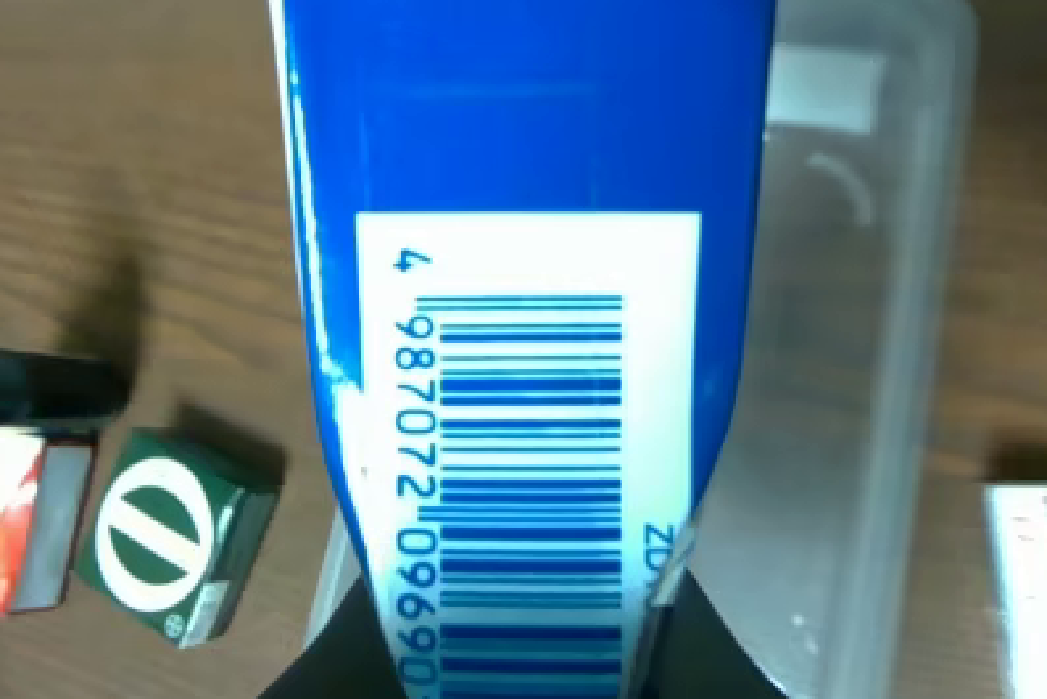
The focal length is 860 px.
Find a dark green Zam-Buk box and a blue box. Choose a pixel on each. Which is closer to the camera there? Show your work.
Dark green Zam-Buk box: pixel (172, 536), depth ≈ 32.5 cm
Blue box: pixel (523, 61), depth ≈ 6.3 cm
Depths: 6.3 < 32.5
Closer to the camera: blue box
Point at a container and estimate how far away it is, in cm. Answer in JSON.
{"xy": [805, 520], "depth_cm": 27.5}
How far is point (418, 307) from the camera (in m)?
0.066
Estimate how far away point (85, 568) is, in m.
0.337
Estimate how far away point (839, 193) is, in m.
0.294
